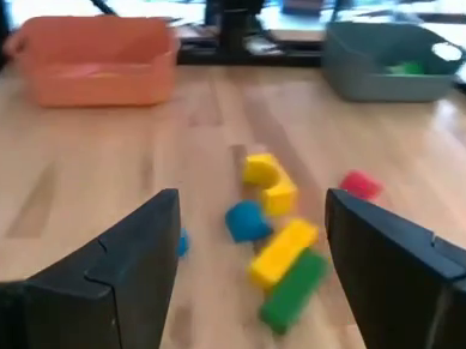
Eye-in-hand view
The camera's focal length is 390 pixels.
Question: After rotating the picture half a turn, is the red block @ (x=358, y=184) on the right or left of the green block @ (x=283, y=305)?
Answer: left

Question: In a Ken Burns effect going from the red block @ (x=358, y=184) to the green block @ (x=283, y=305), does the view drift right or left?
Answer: left

